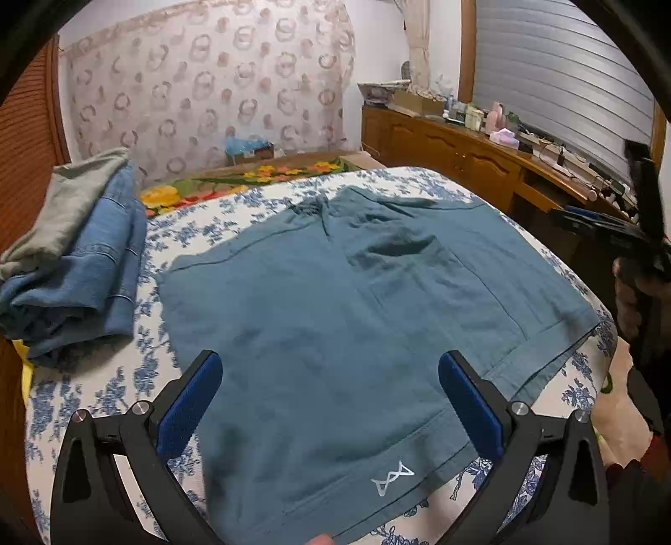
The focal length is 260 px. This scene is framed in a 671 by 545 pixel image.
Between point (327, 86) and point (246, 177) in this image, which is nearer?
point (246, 177)

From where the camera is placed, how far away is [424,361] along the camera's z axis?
0.511ft

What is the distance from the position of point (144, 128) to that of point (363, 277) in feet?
6.44

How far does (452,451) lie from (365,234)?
202 mm

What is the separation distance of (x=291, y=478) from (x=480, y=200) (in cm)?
42.4

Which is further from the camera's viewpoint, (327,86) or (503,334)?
(327,86)

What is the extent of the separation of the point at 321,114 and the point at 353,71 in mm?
470

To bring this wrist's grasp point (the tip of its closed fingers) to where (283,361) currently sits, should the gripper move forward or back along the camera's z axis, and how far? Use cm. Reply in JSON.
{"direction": "forward", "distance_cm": 2.4}

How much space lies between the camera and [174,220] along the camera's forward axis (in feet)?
0.96

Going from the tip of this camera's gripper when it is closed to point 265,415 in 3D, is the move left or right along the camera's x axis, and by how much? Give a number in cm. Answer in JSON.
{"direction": "left", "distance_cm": 3.6}

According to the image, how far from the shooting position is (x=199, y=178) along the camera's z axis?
42.28 inches

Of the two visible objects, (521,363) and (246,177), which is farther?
(246,177)

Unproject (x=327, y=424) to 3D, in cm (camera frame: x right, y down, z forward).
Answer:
(-0.1, 7.8, 12.6)

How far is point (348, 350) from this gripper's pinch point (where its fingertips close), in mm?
35

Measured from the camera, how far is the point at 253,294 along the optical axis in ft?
0.64

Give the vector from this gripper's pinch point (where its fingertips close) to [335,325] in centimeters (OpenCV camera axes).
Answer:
(0.4, -0.5, 4.4)

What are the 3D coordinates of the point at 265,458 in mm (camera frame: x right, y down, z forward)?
(-34, 93, 110)

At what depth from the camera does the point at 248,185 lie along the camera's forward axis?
1.01 meters

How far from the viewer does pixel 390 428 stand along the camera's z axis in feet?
0.41

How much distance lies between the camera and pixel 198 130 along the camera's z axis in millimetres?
1423

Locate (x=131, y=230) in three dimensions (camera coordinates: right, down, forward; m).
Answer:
(-0.216, -0.056, 0.218)

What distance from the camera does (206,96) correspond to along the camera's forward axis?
4.222 feet

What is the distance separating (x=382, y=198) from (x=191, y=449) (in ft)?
1.04

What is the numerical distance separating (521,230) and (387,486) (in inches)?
14.02

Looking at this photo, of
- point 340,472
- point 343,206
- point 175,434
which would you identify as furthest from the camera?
point 343,206

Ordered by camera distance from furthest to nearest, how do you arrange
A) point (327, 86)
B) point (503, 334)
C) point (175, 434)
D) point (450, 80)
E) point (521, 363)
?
point (327, 86)
point (450, 80)
point (503, 334)
point (521, 363)
point (175, 434)

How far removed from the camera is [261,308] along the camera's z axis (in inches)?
7.30
